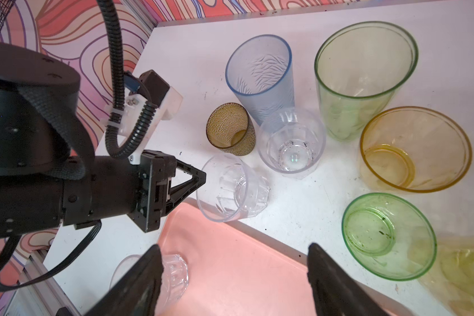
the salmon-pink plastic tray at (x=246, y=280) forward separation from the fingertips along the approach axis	10.8cm.
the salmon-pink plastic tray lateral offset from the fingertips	Right by 2.6cm.
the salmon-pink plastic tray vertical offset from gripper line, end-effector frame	Down by 21.0cm.
